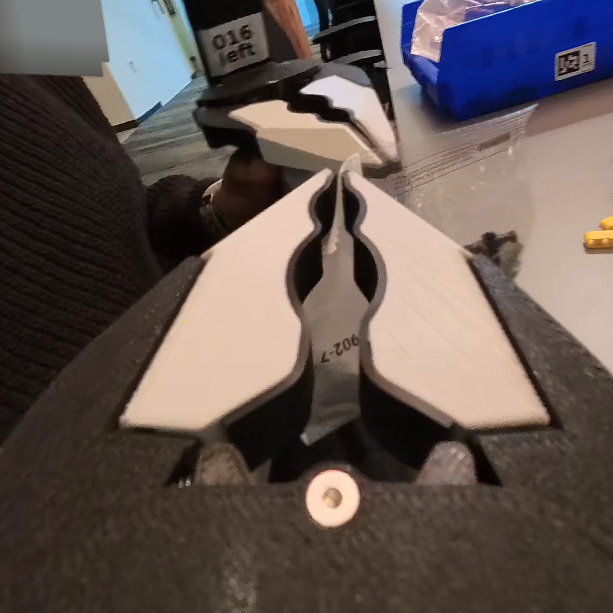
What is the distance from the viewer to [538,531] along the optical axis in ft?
0.176

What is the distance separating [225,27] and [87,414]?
0.237m

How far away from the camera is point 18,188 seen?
9.03 inches

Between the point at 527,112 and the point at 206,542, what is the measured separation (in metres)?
0.172

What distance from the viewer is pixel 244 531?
0.056 metres

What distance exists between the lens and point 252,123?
192mm

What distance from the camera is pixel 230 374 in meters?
0.076

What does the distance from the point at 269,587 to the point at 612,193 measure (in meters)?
0.345

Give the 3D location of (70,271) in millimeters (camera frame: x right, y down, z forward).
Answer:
(-121, -23, 244)

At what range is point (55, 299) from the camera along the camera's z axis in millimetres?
234

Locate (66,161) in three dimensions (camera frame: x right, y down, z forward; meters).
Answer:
(-0.137, -0.087, 0.258)

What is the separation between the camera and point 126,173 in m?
0.312

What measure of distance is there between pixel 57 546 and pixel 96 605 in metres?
0.011

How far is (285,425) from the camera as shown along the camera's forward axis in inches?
3.02

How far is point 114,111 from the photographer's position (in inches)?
154.18

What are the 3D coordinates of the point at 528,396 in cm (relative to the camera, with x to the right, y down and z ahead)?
(3.5, 1.3, 6.9)
